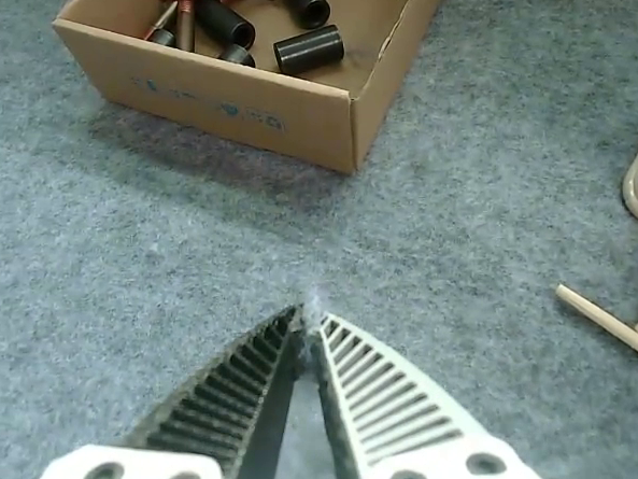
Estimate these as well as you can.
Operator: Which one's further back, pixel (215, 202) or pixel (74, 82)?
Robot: That would be pixel (74, 82).
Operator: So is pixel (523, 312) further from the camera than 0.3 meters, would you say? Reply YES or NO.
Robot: NO
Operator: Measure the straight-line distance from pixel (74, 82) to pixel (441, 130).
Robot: About 0.208 meters, straight-line.
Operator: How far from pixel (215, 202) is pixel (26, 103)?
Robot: Estimated: 0.136 meters.
